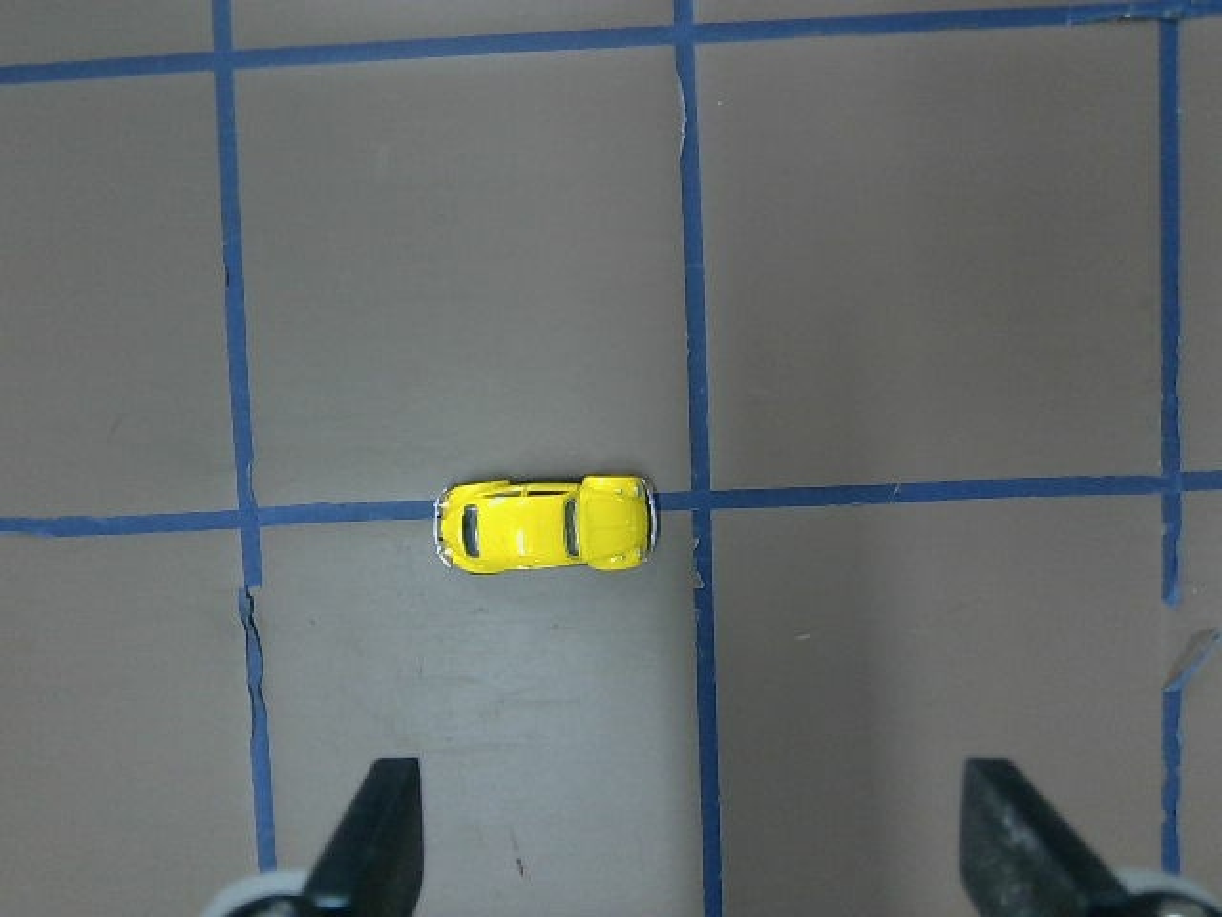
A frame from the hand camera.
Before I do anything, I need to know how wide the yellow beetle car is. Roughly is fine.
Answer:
42 mm.
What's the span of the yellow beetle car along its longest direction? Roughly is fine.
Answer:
114 mm.
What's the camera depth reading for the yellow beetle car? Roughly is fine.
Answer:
440 mm.
